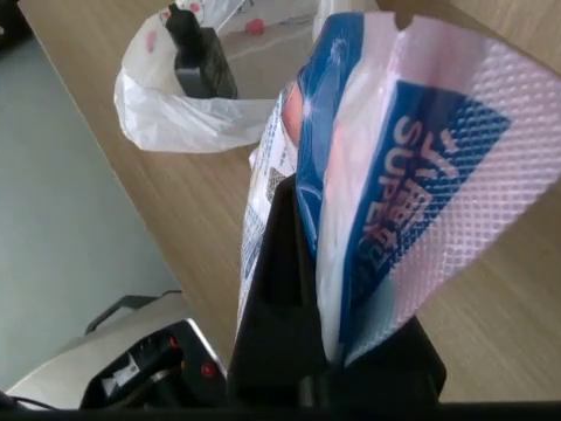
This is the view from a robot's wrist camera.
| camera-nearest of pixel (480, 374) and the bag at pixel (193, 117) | pixel (480, 374) |
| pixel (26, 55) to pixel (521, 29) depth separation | 1333 mm |
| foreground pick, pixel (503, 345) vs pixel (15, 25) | pixel (503, 345) |
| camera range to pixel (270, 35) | 520 mm |
